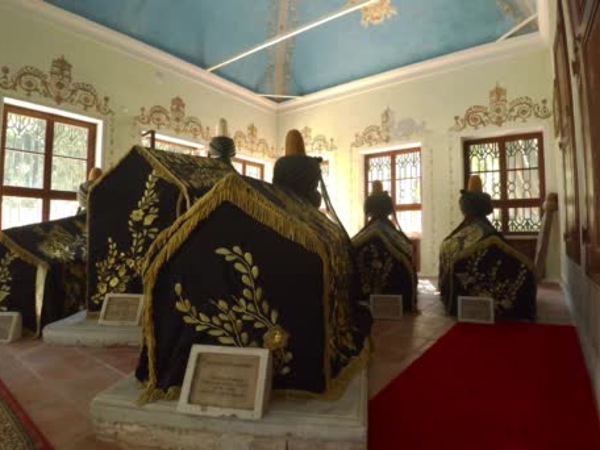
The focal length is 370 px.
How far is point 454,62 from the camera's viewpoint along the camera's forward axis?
711 centimetres

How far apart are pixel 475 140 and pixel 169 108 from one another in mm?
5854

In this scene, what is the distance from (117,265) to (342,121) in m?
6.92

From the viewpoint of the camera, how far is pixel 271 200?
1.50 m

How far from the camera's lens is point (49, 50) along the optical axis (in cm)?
550

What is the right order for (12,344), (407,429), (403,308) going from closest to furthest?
(407,429), (12,344), (403,308)

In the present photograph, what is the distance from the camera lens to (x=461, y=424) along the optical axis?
141 cm

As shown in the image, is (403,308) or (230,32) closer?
(403,308)

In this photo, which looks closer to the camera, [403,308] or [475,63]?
[403,308]

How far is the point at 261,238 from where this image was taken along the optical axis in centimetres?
137

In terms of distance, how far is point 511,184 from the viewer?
6.69 m

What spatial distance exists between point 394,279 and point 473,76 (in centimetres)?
534

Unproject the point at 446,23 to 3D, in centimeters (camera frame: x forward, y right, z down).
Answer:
(681, 267, -367)

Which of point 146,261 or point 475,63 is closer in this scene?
point 146,261

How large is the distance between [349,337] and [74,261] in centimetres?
234

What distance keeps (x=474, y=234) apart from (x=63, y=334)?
3255 millimetres

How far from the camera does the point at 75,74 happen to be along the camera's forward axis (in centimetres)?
579

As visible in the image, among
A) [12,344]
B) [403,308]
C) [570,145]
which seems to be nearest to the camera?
[12,344]

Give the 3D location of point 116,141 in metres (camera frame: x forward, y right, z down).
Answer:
(6.29, -3.11, -1.42)

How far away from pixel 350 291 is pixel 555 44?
3675 mm

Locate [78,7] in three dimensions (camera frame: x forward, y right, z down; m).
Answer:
(5.69, -3.40, -3.34)

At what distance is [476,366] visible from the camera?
6.75 ft

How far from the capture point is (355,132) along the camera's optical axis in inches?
328
